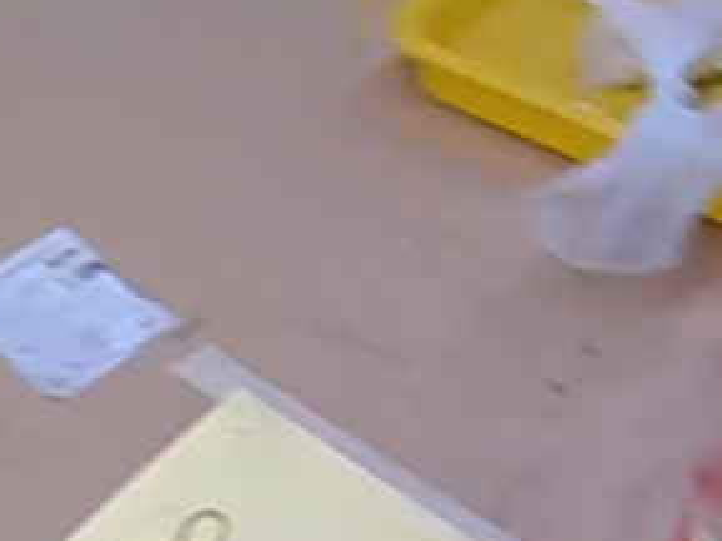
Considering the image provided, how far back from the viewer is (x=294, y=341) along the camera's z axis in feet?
2.198

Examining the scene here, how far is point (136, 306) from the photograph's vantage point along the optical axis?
666 mm

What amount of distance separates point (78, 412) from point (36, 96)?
216 mm

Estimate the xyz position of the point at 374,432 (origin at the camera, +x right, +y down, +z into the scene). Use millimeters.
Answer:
(5, 70, 633)

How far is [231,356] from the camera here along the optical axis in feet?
2.159

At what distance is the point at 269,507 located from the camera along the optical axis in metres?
0.598

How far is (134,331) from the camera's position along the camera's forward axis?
655mm

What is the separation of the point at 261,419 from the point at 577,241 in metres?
0.167

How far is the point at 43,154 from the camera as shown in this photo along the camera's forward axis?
0.729 meters

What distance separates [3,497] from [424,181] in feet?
0.925

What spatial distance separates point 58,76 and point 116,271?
0.495ft

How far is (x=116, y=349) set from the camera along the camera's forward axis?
0.649 m

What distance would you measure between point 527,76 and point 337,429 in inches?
9.37

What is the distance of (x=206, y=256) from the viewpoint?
69.6 cm

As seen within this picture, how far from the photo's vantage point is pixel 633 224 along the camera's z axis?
0.675m

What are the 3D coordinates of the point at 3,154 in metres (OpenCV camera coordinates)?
(-0.186, -0.061, 0.731)

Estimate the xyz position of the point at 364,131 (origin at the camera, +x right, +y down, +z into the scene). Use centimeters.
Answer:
(0.1, -7.5, 77.1)

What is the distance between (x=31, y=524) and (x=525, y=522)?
20.2cm
